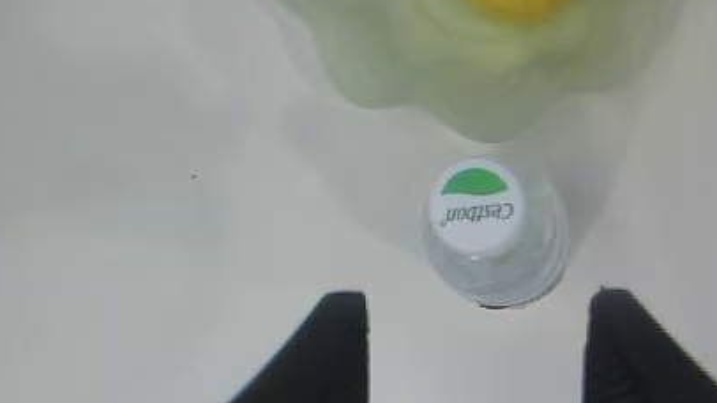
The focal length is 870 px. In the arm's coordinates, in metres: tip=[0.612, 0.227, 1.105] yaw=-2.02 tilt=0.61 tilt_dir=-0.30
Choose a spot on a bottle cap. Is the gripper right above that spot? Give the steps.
Bottle cap: pixel (475, 211)
Where the gripper would land: (528, 341)
Error right in the picture ≈ -0.012 m
Error up in the picture ≈ 0.042 m
Picture right, in the arm's axes = (cos(yaw), sin(yaw)) = (cos(-2.02), sin(-2.02)) = (-0.434, -0.901)
Picture up, in the arm's axes = (-sin(yaw), cos(yaw)) = (0.901, -0.434)
Move = error right × picture right + error up × picture up = -0.012 × (-0.434, -0.901) + 0.042 × (0.901, -0.434) = (0.043, -0.007) m
New position = tip + move = (0.612, 0.227) + (0.043, -0.007) = (0.655, 0.220) m
Distance to move = √(0.043² + (-0.007)²) = 0.044 m
Lined up (within 0.02 m)? 0.044 ≥ 0.02, so no
